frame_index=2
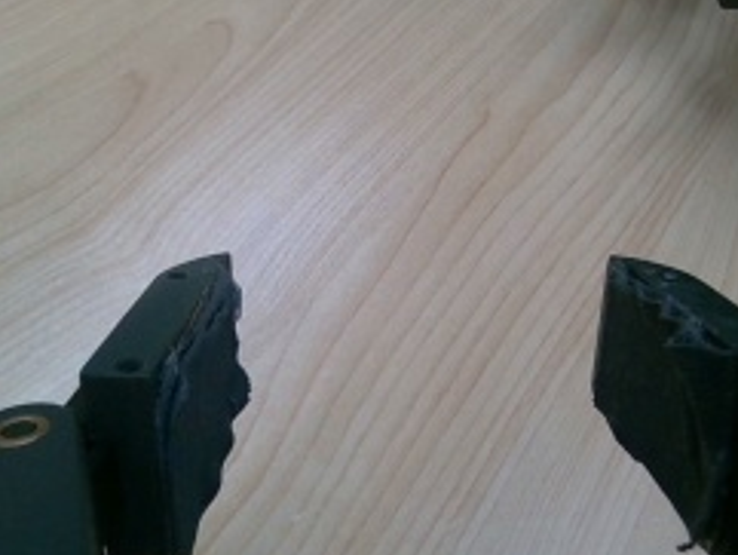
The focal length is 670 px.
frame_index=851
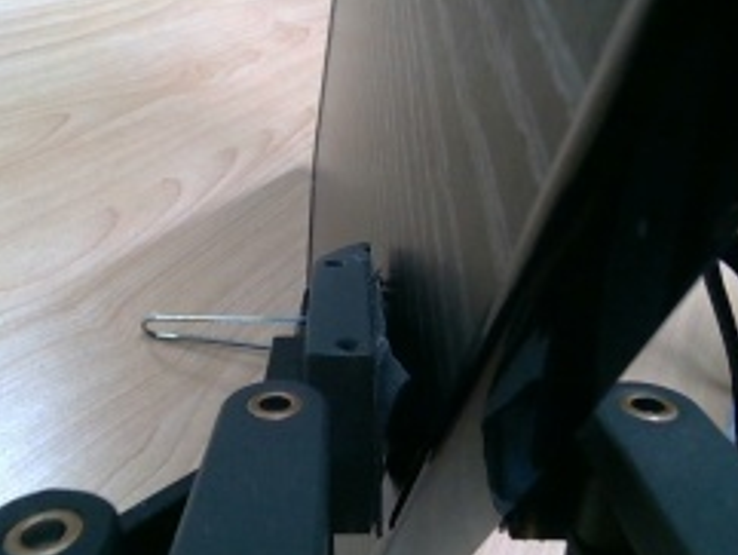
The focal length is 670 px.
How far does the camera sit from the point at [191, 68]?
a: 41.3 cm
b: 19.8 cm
a

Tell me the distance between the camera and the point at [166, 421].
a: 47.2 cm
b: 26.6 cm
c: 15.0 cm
b

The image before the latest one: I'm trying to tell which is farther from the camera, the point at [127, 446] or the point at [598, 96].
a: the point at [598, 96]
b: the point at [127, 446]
a

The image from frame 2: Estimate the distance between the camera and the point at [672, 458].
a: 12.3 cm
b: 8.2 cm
b

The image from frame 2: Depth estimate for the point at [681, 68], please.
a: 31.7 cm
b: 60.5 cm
a

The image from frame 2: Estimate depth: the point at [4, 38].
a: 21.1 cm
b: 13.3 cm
a

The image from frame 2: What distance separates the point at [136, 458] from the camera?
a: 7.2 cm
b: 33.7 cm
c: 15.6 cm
a

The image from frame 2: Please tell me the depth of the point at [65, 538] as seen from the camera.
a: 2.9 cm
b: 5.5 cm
b

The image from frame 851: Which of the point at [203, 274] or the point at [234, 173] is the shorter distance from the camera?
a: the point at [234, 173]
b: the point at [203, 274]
b

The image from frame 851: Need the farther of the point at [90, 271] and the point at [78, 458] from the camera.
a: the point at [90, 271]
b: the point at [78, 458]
a

